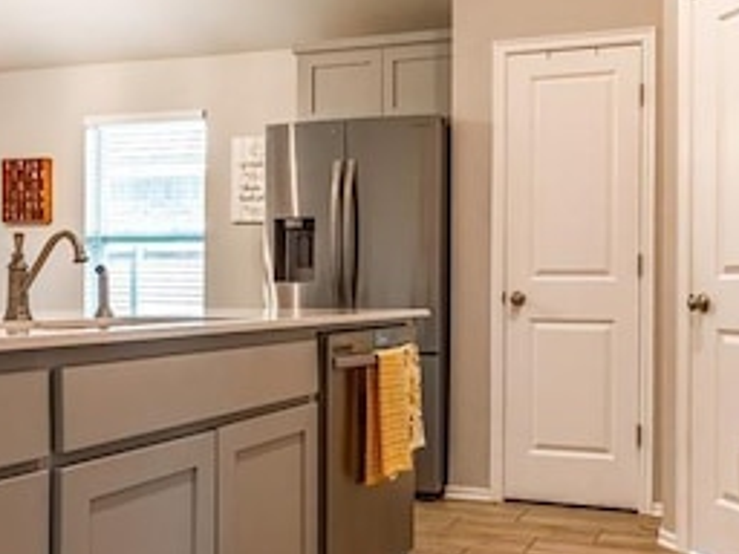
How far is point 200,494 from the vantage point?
6.12 feet

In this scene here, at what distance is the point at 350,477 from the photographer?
2.58 metres

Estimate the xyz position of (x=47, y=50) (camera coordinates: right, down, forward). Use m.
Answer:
(-2.22, -1.57, 6.16)

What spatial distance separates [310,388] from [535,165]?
209 centimetres

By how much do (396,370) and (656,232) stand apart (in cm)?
166

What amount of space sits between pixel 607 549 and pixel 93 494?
235 cm

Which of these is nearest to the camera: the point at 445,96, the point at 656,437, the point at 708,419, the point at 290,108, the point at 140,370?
the point at 140,370

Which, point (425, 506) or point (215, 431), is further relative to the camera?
point (425, 506)

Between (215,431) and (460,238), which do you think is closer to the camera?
(215,431)

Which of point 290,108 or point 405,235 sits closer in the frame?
point 405,235

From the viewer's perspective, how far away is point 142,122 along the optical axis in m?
6.12

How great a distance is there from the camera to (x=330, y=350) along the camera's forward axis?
8.27 feet

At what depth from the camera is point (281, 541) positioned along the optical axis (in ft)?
7.25

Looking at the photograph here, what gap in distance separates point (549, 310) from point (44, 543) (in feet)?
9.65

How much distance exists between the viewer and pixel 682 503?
3.22 m

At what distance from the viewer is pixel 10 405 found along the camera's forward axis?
1397 mm

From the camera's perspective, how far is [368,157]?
4.35 metres

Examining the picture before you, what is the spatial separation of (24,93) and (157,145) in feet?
3.78

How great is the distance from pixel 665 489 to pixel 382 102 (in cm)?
265

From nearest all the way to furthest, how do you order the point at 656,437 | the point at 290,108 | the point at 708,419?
the point at 708,419 → the point at 656,437 → the point at 290,108

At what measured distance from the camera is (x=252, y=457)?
6.85 ft

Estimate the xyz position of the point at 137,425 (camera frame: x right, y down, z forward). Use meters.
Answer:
(-0.44, 0.28, 1.68)

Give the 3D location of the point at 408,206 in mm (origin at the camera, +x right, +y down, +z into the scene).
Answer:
(194, -343, 4261)
